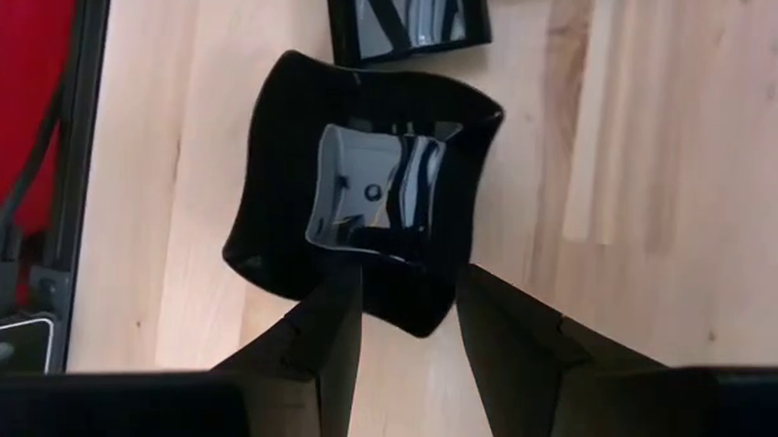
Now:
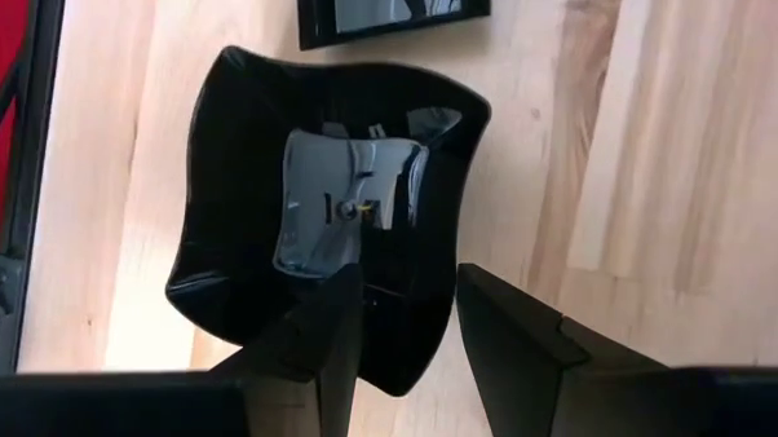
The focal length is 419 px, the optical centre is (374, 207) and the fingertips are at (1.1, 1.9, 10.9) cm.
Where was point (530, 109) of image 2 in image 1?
[524, 113]
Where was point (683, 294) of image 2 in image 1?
[652, 255]
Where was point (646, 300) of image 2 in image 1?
[626, 262]
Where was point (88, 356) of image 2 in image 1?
[139, 354]
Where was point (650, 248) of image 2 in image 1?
[626, 220]
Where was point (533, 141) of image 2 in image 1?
[527, 138]
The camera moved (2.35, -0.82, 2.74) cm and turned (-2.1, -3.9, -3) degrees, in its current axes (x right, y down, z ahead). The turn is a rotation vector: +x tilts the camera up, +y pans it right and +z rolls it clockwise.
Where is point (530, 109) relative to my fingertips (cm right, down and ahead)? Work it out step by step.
Match in image 1: (524, 113)
Lens distortion: small
Corrected for the turn = (524, 113) rotated by (2.1, 3.9, 3) degrees = (564, 103)
Parallax in x = 564 - 530 = 34 px
Pixels from centre = 564 - 374 = 190 px
Depth = (focal length · move right - pixels from centre · move ahead) / parallax = (419 · 2.35 - 190 · 2.74) / 34 = (984.65 - 520.6) / 34 = 464.05 / 34 = 13.6 cm
Right of the camera = (x - centre x) · depth / focal length = (530 - 374) · 13.6 / 419 = 5.1 cm
Down from the camera = (y - centre y) · depth / focal length = (109 - 207) · 13.6 / 419 = -3.2 cm
From the fingertips = (right, down, depth) - fingertips = (5.1, -3.2, 13.6) - (1.1, 1.9, 10.9) = (4.0, -5.1, 2.7) cm
Between the fingers? no
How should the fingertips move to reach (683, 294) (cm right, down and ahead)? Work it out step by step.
Match in image 1: (652, 255)
Lens distortion: small
Corrected for the turn = (652, 255) rotated by (2.1, 3.9, 3) degrees = (691, 257)
Parallax in y = 257 - 294 = -37 px
Pixels from centre = 257 - 207 = 50 px
Depth = (focal length · move down - pixels from centre · move ahead) / parallax = (419 · (-0.82) - 50 · 2.74) / (-37) = (-343.58 - 137) / (-37) = -480.58 / (-37) = 13.0 cm
Right of the camera = (x - centre x) · depth / focal length = (683 - 374) · 13.0 / 419 = 9.6 cm
Down from the camera = (y - centre y) · depth / focal length = (294 - 207) · 13.0 / 419 = 2.7 cm
From the fingertips = (right, down, depth) - fingertips = (9.6, 2.7, 13.0) - (1.1, 1.9, 10.9) = (8.5, 0.8, 2.1) cm
Between the fingers? no
